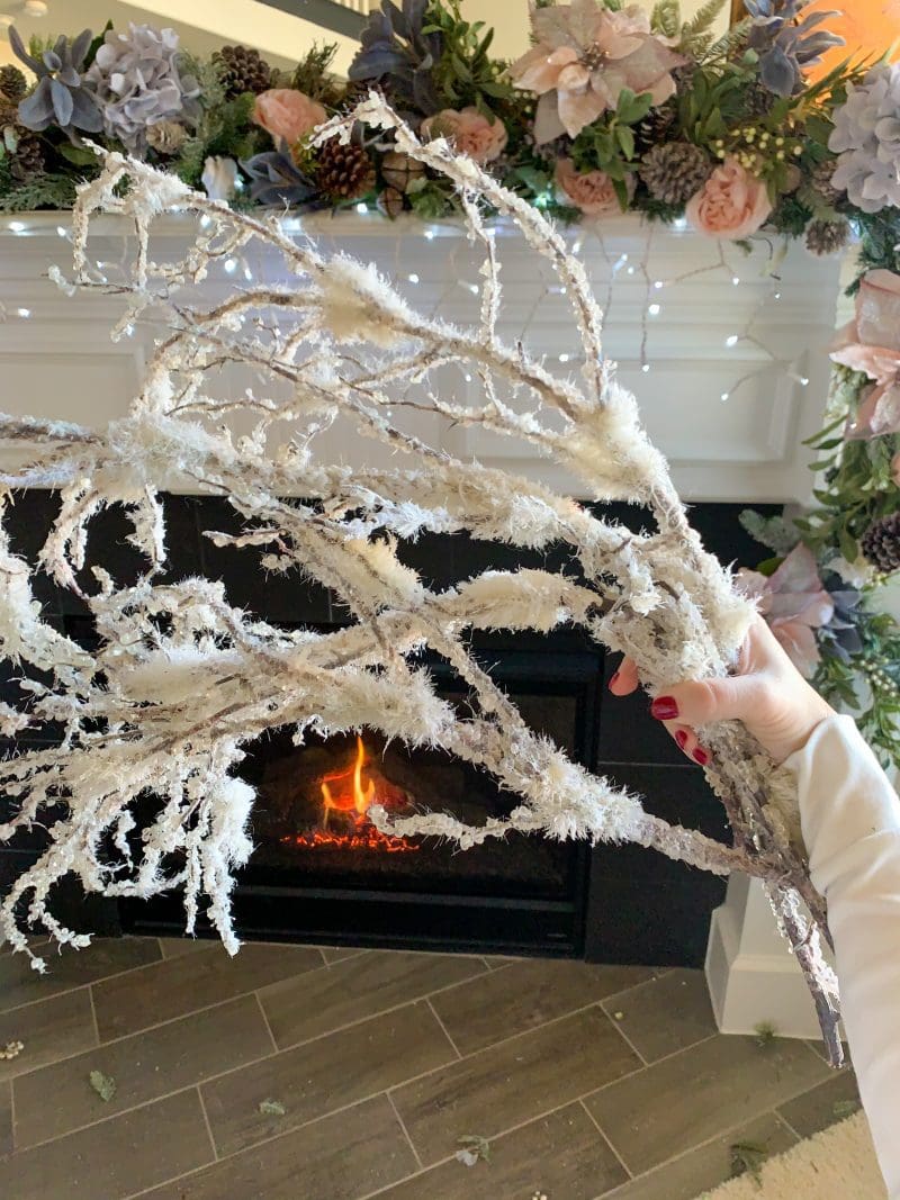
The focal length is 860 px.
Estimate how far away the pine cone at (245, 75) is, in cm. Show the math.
Endpoints: (214, 72), (272, 72)
Actual size ≈ 7.5 cm
Size in the image = 272 - 214 = 58 px
Depth = focal length · actual size / size in the image = 860 · 7.5 / 58 = 111.2 cm
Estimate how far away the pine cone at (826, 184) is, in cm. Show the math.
Endpoints: (821, 162), (834, 207)
Actual size ≈ 5.5 cm
Size in the image = √((834 - 821)² + (207 - 162)²) = 47 px
Depth = focal length · actual size / size in the image = 860 · 5.5 / 47 = 100.6 cm
